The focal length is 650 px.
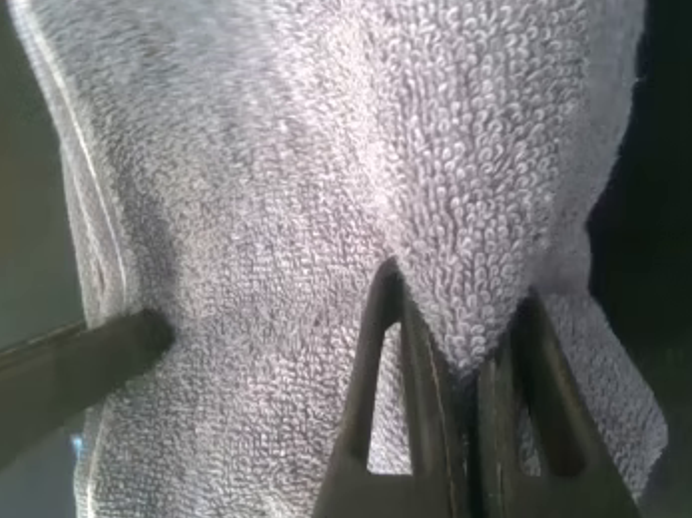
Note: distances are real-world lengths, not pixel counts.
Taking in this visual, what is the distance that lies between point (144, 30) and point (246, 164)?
4.1 cm

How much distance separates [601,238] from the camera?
0.503 feet

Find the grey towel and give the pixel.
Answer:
[359, 154]

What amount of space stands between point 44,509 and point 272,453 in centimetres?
28.1

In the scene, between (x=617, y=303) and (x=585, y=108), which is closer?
(x=585, y=108)

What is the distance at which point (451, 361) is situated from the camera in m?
0.100

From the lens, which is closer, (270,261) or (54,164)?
(270,261)

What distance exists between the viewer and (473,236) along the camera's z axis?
0.110 m

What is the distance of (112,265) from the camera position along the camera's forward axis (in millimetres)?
186

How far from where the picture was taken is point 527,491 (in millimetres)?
77

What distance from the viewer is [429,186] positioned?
0.113 m

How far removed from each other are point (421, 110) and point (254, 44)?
0.064 m

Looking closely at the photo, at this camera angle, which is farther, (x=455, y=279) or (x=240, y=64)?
(x=240, y=64)

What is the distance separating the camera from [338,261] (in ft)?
0.523

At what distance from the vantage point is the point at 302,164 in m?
0.163

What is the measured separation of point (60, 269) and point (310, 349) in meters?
0.163

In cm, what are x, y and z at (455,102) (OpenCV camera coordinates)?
(1.9, -2.7, 11.1)

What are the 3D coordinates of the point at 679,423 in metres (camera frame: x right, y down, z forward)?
(0.085, 0.042, 0.156)
